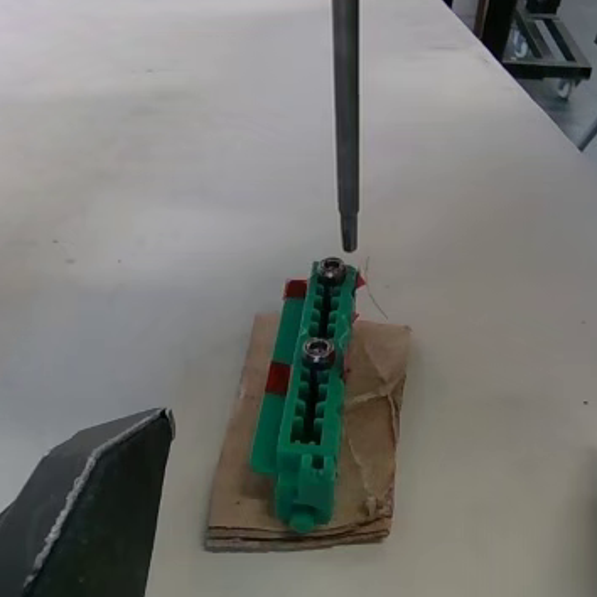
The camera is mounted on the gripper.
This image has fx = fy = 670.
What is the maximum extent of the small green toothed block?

Around 4.2 centimeters.

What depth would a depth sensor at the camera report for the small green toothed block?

Around 9.4 centimeters.

